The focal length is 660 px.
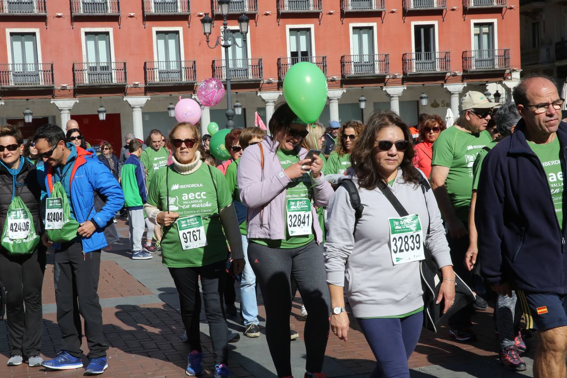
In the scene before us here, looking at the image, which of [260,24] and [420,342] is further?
[260,24]

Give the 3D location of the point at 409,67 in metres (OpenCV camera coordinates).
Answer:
(6.51, -6.27, 34.31)

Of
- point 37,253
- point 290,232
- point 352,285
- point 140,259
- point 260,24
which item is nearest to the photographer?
point 352,285

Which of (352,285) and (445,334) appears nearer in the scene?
(352,285)

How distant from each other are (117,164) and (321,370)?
13.5 meters

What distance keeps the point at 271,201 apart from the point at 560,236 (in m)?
1.70

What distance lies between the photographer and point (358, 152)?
3.44m

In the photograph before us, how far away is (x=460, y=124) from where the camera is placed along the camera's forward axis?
5.67 metres

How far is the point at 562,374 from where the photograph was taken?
3.38 meters

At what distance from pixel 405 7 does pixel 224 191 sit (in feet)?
102

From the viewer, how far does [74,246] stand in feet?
16.6

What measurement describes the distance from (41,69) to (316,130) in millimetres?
28825

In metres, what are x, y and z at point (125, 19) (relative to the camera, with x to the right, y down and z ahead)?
(-7.51, -8.05, 31.66)

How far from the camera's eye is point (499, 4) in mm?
34750

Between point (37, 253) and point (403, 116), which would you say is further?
point (403, 116)

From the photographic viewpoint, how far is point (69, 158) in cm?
515

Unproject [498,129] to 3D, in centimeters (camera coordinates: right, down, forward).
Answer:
(163, -45, 503)

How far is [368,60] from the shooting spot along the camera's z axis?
112ft

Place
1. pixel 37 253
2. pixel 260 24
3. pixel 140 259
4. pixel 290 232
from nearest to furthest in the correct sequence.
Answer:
pixel 290 232
pixel 37 253
pixel 140 259
pixel 260 24

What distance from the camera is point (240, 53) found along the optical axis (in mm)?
32906

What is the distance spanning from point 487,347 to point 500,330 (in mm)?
499

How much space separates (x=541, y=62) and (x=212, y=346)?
1475 inches

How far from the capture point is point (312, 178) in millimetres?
4254
